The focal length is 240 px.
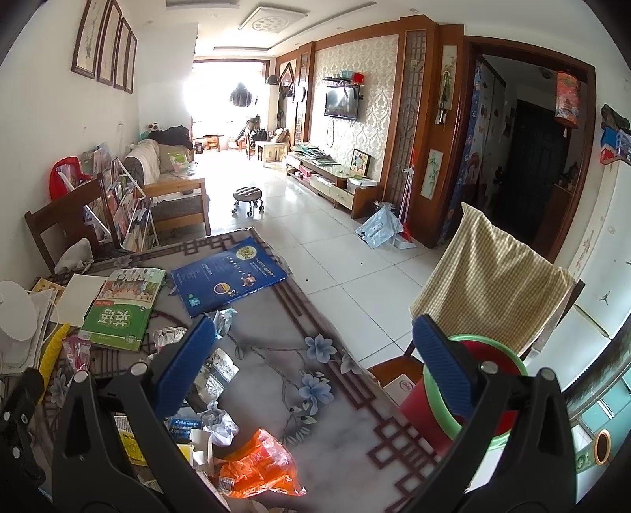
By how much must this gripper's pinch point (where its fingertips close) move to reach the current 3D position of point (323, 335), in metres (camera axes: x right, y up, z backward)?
(0.019, -0.135, -0.325)

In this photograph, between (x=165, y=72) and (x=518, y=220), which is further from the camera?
(x=518, y=220)

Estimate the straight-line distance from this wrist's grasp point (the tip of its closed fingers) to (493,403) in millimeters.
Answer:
99

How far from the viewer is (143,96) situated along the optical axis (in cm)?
227.0

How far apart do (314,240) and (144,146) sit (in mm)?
2037

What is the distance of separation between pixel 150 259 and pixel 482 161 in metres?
3.088

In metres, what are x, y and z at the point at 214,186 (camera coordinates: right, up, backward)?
(-1.458, 0.887, -3.273)

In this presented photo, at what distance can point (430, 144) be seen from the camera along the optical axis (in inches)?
78.21

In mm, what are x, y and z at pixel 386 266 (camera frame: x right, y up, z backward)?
(609, -160, -1969)

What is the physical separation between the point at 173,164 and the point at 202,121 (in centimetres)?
235.3

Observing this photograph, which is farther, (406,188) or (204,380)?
(406,188)

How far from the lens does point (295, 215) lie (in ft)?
8.726

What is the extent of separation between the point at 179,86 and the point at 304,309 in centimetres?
370.2

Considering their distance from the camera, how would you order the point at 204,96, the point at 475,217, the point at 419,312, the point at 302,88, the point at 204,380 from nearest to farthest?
the point at 204,380 → the point at 475,217 → the point at 419,312 → the point at 302,88 → the point at 204,96

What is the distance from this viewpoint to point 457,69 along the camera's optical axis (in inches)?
56.24

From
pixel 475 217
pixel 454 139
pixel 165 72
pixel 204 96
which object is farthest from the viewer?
pixel 204 96

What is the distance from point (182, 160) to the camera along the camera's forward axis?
2748 mm

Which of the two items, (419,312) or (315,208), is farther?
(315,208)

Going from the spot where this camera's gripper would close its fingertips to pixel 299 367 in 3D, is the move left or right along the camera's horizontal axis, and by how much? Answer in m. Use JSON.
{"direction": "left", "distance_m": 0.027}

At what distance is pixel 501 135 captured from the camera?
2.225 metres

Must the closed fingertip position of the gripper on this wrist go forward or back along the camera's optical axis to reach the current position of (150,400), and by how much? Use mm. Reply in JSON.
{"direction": "back", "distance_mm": 74}

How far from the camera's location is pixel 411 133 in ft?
6.831

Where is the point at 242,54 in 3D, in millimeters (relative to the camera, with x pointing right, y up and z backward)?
(-1456, 3950, -3639)

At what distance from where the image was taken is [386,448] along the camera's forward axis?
0.849 feet

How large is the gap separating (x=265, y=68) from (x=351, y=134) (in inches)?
124.65

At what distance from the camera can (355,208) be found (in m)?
2.663

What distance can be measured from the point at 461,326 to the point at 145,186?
2.214m
